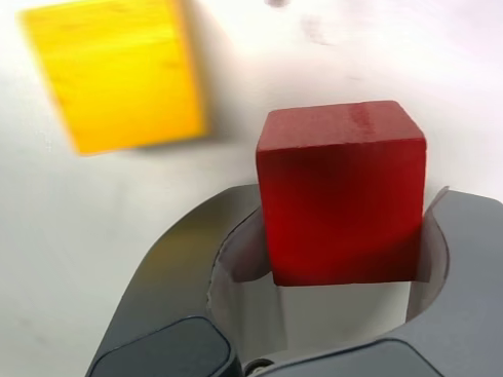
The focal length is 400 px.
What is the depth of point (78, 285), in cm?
19.4
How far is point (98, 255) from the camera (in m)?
0.186
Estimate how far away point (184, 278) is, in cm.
8.8
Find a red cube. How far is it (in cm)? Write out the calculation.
Pixel: (341, 195)
Opposite edges: (261, 200), (424, 189)
Size in the image = √((424 − 261)² + (200 − 189)²) = 163 px
Physical size ≈ 3.8 cm
Depth = focal length × physical size ÷ size in the image = 400 × 3.8 ÷ 163 = 9.3 cm
